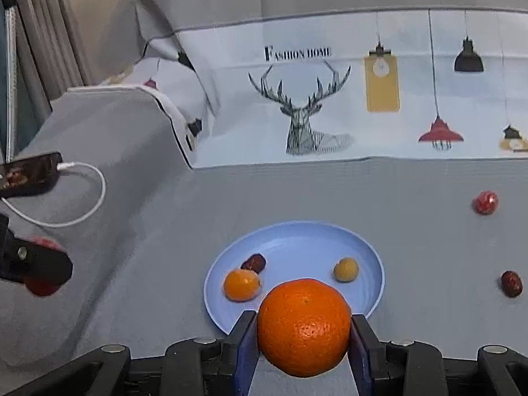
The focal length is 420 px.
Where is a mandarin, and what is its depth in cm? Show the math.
Pixel: (304, 327)
Opposite edges: (301, 378), (306, 278)
Apparent span = √((306 - 301)² + (378 - 278)²) = 100 px
True span ≈ 3.2 cm
Depth = focal length × true span / apparent span = 420 × 3.2 / 100 = 13.4 cm
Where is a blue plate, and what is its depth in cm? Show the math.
Pixel: (365, 264)
Opposite edges: (204, 281), (381, 263)
Apparent span = √((381 - 204)² + (281 - 263)²) = 178 px
True span ≈ 20.3 cm
Depth = focal length × true span / apparent span = 420 × 20.3 / 178 = 47.9 cm
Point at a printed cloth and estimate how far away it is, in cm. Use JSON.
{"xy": [298, 54], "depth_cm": 75.2}
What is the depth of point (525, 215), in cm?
52.8
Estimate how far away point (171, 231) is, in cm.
59.1
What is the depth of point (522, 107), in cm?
69.3
